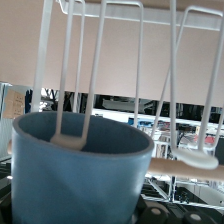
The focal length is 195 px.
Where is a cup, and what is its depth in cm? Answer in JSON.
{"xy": [77, 184], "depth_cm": 7.9}
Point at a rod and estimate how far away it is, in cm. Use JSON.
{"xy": [206, 172], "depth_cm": 15.4}
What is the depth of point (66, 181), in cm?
7.9
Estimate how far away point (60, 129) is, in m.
0.130
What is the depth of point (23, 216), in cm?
9.3
